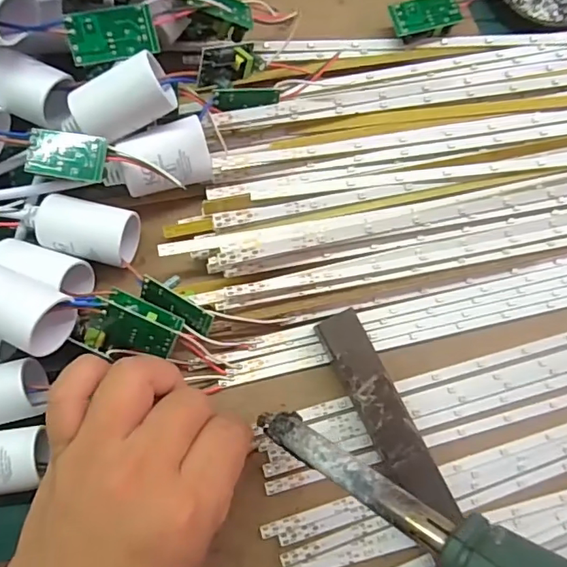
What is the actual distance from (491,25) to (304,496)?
291 mm

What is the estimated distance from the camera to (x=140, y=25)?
0.774 ft

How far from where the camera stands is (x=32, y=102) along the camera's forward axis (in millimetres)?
232

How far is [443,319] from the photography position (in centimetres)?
27.5

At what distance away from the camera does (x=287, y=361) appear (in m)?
0.264

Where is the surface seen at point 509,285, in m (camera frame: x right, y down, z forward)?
(0.119, 0.001, 0.281)

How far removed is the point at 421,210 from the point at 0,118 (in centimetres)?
21.1

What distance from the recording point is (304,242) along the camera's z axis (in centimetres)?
25.3

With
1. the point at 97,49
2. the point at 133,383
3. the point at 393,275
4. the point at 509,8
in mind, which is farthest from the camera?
the point at 509,8

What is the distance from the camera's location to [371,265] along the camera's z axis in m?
0.265

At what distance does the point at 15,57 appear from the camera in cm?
23.3

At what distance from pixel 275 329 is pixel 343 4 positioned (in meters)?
0.196

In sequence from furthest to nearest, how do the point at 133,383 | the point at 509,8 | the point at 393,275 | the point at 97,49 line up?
1. the point at 509,8
2. the point at 393,275
3. the point at 97,49
4. the point at 133,383

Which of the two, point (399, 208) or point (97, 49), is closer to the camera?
point (97, 49)

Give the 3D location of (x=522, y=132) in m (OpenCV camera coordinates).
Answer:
(0.127, -0.081, 0.287)

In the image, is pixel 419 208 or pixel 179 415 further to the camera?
pixel 419 208

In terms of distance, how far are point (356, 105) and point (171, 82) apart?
0.100 m

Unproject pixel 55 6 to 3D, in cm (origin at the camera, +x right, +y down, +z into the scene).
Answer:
(-10.9, -13.2, 24.5)

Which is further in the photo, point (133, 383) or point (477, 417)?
point (477, 417)

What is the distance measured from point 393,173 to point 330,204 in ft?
0.126

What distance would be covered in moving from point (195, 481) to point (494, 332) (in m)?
0.175

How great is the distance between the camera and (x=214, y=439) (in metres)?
0.202

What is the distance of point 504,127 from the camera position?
289mm
